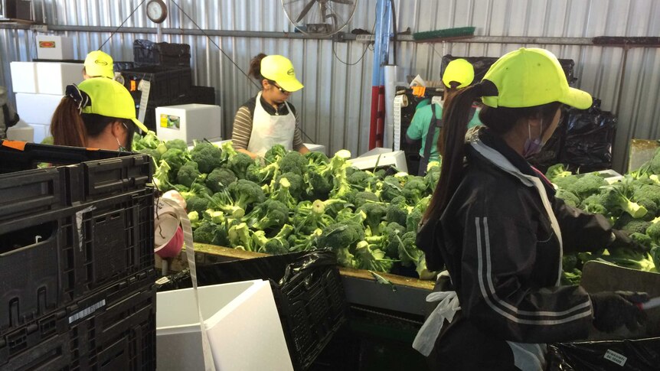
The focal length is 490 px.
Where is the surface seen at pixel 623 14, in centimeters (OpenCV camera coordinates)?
(284, -165, 476)

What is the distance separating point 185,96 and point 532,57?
5.49 meters

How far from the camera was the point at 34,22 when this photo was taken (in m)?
7.38

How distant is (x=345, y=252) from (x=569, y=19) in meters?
4.21

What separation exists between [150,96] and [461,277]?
5116 millimetres

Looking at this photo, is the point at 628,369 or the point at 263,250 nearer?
the point at 628,369

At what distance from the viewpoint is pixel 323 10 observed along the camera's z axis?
187 inches

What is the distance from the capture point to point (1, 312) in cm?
77

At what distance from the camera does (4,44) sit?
26.3ft

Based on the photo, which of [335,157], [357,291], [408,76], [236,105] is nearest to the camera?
[357,291]

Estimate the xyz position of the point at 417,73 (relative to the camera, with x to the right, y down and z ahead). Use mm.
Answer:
(1012, -1290, 5672)

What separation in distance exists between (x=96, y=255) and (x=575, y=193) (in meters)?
2.20

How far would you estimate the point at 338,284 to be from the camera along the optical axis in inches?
76.0

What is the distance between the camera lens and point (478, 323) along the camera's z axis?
51.4 inches

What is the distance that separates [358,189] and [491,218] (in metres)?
1.56

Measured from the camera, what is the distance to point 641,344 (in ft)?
4.30

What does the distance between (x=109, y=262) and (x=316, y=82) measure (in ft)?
17.4

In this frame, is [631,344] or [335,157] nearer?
[631,344]

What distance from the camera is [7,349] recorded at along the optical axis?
2.57 feet

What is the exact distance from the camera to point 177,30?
21.9 feet

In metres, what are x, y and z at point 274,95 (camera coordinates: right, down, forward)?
(-0.43, -0.70, 3.80)

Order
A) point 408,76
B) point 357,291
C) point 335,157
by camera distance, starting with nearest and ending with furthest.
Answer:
point 357,291
point 335,157
point 408,76

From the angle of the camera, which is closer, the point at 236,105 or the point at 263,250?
the point at 263,250
